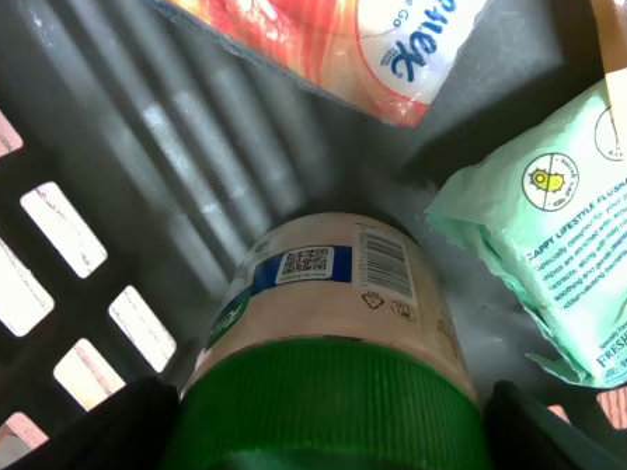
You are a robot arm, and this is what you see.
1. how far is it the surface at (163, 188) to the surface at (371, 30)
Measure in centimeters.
7.9
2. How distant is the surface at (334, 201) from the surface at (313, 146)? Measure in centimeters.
1.7
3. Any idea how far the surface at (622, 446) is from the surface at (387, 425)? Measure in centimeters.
9.9
